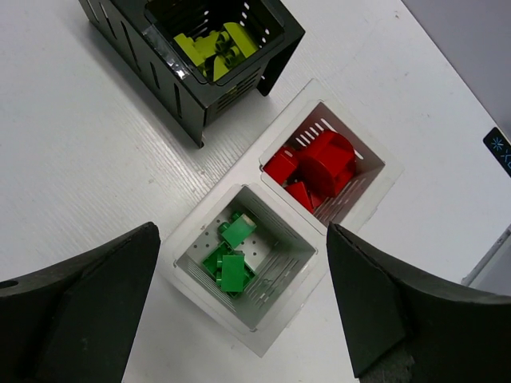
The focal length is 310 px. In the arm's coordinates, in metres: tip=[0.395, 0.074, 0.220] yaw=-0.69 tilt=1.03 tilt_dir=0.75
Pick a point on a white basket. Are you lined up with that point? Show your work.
White basket: at (279, 307)
Where the gripper would land if lowered straight down: (212, 234)
Error right in the image ≈ 0.041 m
Error up in the image ≈ -0.053 m
Image right, in the arm's axes = (cos(yaw), sin(yaw)) = (cos(-0.69), sin(-0.69)) = (0.771, -0.637)
Image up, in the arm's axes = (-sin(yaw), cos(yaw)) = (0.637, 0.771)
Move = error right × image right + error up × image up = 0.041 × (0.771, -0.637) + (-0.053) × (0.637, 0.771) = (-0.002, -0.067) m
Target = tip + move = (0.395, 0.074) + (-0.002, -0.067) = (0.393, 0.007) m
Length of the move = √((-0.002)² + (-0.067)²) = 0.067 m
Lined up (within 0.02 m)? 0.067 ≥ 0.02, so no
